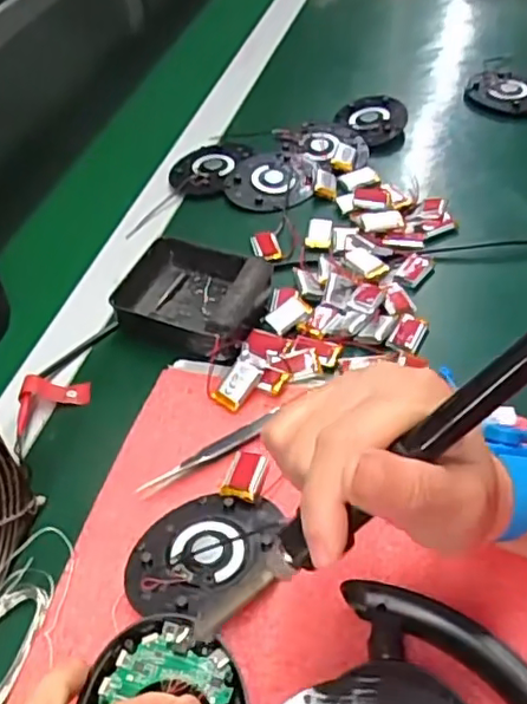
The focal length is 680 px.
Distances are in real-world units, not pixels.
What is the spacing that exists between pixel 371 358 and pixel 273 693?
22.2cm

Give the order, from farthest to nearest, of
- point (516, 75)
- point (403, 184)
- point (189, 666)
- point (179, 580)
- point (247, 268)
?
1. point (516, 75)
2. point (403, 184)
3. point (247, 268)
4. point (179, 580)
5. point (189, 666)

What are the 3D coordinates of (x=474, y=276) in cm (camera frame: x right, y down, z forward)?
(15.6, -5.5, 51.3)

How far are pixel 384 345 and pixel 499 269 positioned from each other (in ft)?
0.428

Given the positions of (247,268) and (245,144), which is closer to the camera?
(247,268)

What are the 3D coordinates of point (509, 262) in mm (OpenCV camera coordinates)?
(185, -67, 522)

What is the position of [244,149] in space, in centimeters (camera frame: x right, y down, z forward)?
(-1.9, -18.8, 64.0)

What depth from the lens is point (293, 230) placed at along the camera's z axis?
54.7cm

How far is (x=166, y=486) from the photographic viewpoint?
14.76 inches

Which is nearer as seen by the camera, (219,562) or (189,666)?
(189,666)

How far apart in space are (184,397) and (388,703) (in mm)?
219

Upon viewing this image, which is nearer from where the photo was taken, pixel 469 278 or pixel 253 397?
pixel 253 397

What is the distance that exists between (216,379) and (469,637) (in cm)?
21.3

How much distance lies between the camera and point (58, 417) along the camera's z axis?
42.6 cm

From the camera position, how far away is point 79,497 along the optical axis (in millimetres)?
385

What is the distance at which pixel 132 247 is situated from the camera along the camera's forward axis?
0.543 m

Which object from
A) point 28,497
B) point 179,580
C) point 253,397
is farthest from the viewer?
point 253,397

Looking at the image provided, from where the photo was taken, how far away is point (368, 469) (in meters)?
0.207

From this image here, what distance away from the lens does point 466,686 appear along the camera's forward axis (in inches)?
11.81

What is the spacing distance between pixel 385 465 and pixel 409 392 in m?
0.040

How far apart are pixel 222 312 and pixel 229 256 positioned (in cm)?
7.2

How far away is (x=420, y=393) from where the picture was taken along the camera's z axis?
24.0 cm

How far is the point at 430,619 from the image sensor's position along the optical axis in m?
0.298
